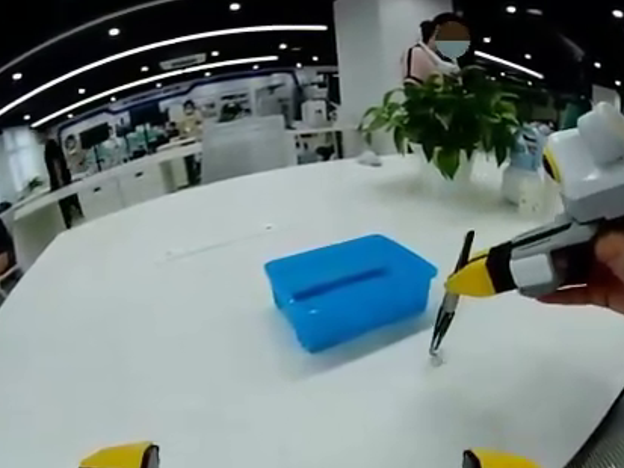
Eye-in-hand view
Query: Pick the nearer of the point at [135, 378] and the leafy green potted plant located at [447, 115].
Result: The point at [135, 378]
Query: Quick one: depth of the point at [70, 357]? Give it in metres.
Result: 0.321 m
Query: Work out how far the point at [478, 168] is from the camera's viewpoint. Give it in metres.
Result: 1.067 m
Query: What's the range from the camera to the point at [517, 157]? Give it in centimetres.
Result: 66.8 cm
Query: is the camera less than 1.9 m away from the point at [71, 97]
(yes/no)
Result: No
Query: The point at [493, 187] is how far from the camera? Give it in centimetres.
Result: 83.4 cm
